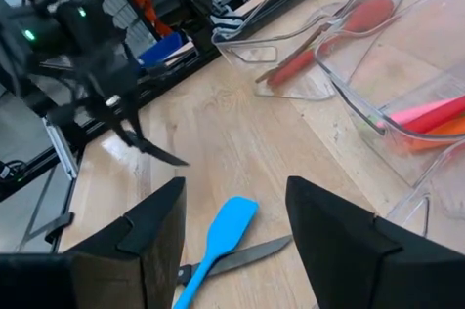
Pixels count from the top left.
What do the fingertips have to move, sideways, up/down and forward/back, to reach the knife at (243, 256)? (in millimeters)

right 27 mm / down 160 mm / forward 144 mm

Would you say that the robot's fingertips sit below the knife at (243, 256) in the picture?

no

